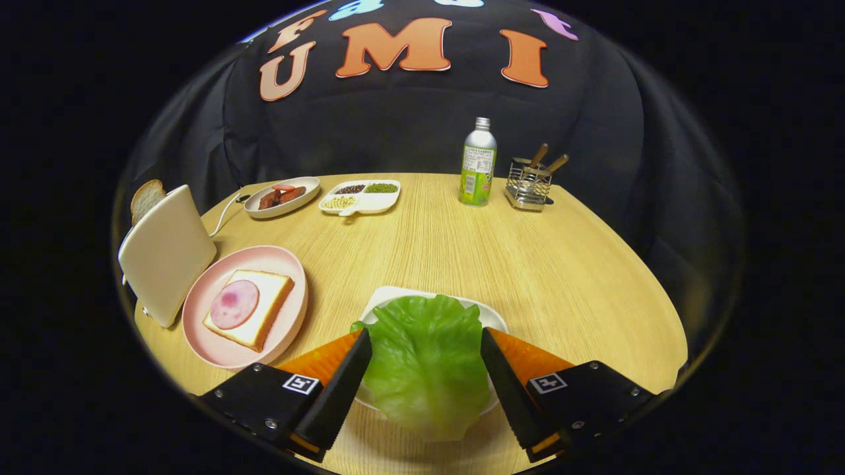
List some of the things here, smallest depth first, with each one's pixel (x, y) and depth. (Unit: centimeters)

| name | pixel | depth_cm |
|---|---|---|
| white divided plate | [488, 316] | 19.2 |
| bread slice | [274, 289] | 19.8 |
| green bottle | [480, 148] | 34.8 |
| metal wire basket | [527, 188] | 41.0 |
| white divided plate | [370, 203] | 41.3 |
| white plate | [312, 185] | 49.7 |

